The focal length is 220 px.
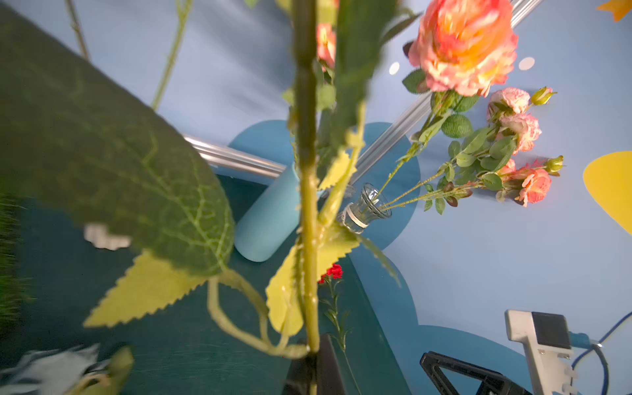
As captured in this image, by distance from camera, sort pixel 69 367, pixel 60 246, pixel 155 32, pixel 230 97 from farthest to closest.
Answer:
pixel 230 97
pixel 155 32
pixel 60 246
pixel 69 367

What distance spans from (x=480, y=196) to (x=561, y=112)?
194mm

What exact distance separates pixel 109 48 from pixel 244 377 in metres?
0.483

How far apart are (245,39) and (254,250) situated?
13.29 inches

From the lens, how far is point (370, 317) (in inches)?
23.56

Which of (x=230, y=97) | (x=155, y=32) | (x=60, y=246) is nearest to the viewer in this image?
(x=60, y=246)

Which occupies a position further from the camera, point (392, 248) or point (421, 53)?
point (392, 248)

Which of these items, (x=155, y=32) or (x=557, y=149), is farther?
(x=557, y=149)

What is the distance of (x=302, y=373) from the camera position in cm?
7.6

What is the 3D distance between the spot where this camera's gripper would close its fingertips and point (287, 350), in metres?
0.014

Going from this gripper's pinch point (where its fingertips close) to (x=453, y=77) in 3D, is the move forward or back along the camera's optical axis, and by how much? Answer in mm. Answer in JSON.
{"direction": "forward", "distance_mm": 112}

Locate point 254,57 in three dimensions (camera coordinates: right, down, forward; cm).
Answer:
(-10.0, -25.1, 38.2)

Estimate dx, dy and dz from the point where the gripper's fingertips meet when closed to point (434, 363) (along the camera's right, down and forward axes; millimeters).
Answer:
(148, 119, 172)

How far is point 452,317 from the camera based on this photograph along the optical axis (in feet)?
1.740

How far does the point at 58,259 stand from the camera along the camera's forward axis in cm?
27.7

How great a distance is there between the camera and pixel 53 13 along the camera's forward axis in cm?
26.3

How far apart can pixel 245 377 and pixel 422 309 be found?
0.457 metres

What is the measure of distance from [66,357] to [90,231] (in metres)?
0.172

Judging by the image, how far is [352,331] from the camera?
53.0cm

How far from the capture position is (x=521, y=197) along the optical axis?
42.7 centimetres

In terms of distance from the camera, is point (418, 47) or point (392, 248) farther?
point (392, 248)

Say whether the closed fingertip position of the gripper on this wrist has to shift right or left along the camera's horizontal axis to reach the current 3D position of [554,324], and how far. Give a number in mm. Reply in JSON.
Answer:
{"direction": "right", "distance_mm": 255}

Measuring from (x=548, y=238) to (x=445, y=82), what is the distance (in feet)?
1.419

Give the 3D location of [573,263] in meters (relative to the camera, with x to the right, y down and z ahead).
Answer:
(0.485, 0.086, 0.408)

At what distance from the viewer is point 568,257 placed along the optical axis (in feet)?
1.356

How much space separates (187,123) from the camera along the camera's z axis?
0.428 metres

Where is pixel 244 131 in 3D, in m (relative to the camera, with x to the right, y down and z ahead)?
(-0.151, -0.169, 0.491)
